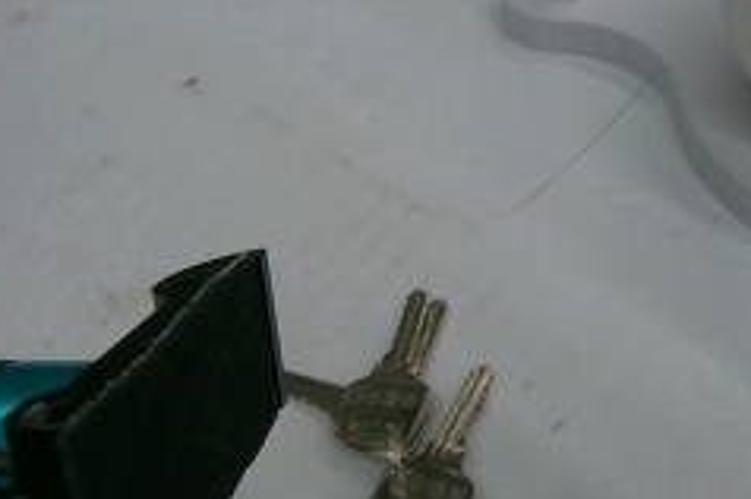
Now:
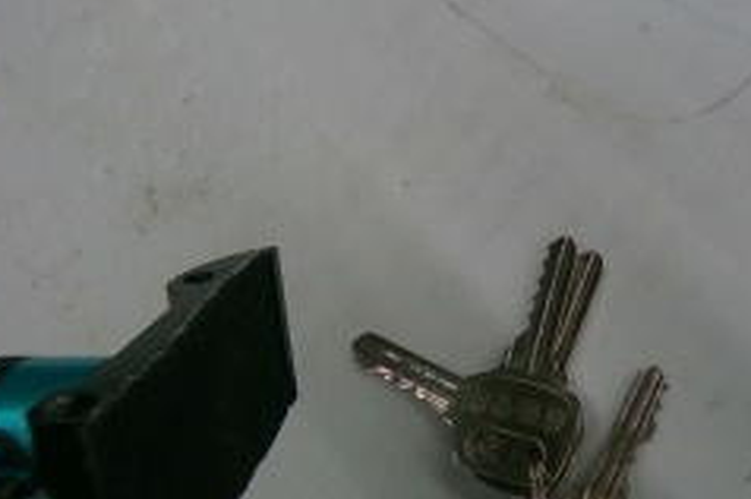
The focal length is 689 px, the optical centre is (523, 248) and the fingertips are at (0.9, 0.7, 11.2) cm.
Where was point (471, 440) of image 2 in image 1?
[350, 423]
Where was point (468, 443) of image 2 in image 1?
[348, 425]
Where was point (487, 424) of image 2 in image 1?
[362, 410]
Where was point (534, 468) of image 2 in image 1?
[394, 433]
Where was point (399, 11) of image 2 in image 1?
[304, 167]
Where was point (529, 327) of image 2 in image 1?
[393, 347]
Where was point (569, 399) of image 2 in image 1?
[420, 386]
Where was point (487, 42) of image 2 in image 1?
[366, 181]
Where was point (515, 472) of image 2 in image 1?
[381, 437]
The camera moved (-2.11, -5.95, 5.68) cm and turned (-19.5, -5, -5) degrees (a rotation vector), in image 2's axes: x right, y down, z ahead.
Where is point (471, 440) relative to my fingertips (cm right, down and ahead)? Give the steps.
Match in image 1: (350, 423)
Lens distortion: small
Corrected for the turn = (350, 423) rotated by (19.5, 5, 5) degrees = (413, 171)
Parallax in y = 171 - 440 = -269 px
Pixels from centre = 171 - 248 = -77 px
Depth = (focal length · move down - pixels from centre · move ahead) / parallax = (689 · (-5.95) - (-77) · 5.68) / (-269) = (-4099.55 - (-437.36)) / (-269) = -3662.19 / (-269) = 13.6 cm
Right of the camera = (x - centre x) · depth / focal length = (471 - 523) · 13.6 / 689 = -1.0 cm
Down from the camera = (y - centre y) · depth / focal length = (440 - 248) · 13.6 / 689 = 3.8 cm
From the fingertips = (right, down, depth) - fingertips = (-1.0, 3.8, 13.6) - (0.9, 0.7, 11.2) = (-1.9, 3.1, 2.4) cm
Between the fingers? no
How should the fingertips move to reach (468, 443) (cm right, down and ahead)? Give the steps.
Match in image 1: (348, 425)
Lens distortion: small
Corrected for the turn = (348, 425) rotated by (19.5, 5, 5) degrees = (411, 173)
Parallax in y = 173 - 443 = -270 px
Pixels from centre = 173 - 248 = -75 px
Depth = (focal length · move down - pixels from centre · move ahead) / parallax = (689 · (-5.95) - (-75) · 5.68) / (-270) = (-4099.55 - (-426)) / (-270) = -3673.55 / (-270) = 13.6 cm
Right of the camera = (x - centre x) · depth / focal length = (468 - 523) · 13.6 / 689 = -1.1 cm
Down from the camera = (y - centre y) · depth / focal length = (443 - 248) · 13.6 / 689 = 3.8 cm
From the fingertips = (right, down, depth) - fingertips = (-1.1, 3.8, 13.6) - (0.9, 0.7, 11.2) = (-2.0, 3.1, 2.4) cm
Between the fingers? no
